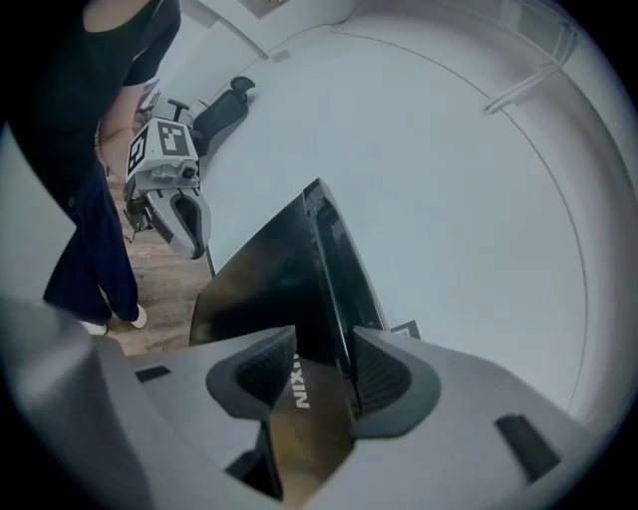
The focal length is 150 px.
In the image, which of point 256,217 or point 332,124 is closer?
point 332,124

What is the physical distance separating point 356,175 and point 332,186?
0.114m

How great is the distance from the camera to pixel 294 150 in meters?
0.723

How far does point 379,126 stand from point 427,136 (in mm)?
214

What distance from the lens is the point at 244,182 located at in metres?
0.908

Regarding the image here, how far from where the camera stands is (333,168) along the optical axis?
2.063 feet

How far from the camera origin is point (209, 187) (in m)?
1.165

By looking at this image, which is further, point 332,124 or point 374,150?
point 332,124

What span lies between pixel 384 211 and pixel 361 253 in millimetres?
186

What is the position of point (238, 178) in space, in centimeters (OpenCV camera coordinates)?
(-60.4, -55.0, 94.2)

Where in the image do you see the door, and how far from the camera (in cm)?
[270,280], 13.5 cm

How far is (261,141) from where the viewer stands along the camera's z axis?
0.846 meters

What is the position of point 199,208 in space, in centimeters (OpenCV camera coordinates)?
(-18.4, -6.9, 18.4)

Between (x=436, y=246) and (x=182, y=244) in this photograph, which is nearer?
(x=182, y=244)

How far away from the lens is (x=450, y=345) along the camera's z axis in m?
0.427

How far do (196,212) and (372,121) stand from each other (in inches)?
30.77

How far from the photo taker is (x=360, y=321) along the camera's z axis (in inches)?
3.87

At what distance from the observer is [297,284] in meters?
0.120
